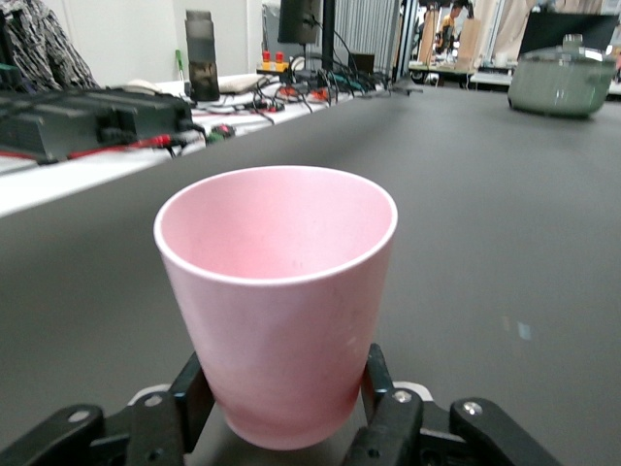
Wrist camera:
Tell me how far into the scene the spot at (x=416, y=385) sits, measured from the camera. about 15.1 cm
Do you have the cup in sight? yes
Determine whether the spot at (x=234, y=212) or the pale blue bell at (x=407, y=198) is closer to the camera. pale blue bell not found
